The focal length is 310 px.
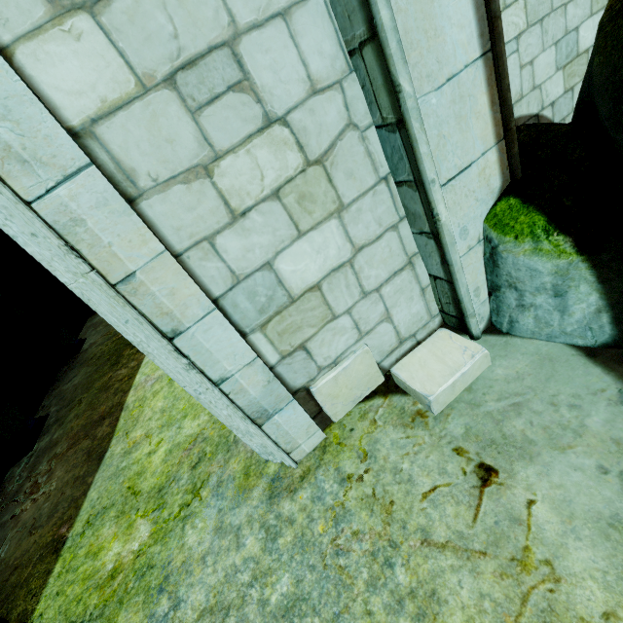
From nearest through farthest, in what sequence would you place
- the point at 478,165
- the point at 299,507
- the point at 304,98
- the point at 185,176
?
the point at 185,176, the point at 304,98, the point at 478,165, the point at 299,507

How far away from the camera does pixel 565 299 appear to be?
6.53 feet

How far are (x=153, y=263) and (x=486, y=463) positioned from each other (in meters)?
2.23

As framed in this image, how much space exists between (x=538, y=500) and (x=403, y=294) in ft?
4.93

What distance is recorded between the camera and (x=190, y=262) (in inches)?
69.6

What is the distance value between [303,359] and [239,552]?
1.47m

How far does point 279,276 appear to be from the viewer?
6.66ft

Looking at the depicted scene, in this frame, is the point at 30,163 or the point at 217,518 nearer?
the point at 30,163

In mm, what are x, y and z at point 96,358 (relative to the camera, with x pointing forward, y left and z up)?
(7043, 4853, -1067)

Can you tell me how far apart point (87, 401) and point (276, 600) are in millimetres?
5198

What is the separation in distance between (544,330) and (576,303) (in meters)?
0.30

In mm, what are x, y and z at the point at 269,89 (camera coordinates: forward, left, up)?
(1635, 222, 1167)

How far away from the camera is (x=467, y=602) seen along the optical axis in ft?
4.93

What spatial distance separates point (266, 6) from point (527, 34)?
4.06m

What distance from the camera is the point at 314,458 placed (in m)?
2.51

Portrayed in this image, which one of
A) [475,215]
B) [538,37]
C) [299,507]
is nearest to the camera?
[475,215]

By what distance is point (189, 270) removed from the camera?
1778mm

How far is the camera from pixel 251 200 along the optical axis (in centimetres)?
179

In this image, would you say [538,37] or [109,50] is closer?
[109,50]

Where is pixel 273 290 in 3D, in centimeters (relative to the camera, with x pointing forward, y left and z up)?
(204, 25, 14)

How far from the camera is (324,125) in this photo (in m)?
1.81

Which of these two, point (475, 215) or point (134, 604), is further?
point (134, 604)

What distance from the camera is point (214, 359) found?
1.95 meters
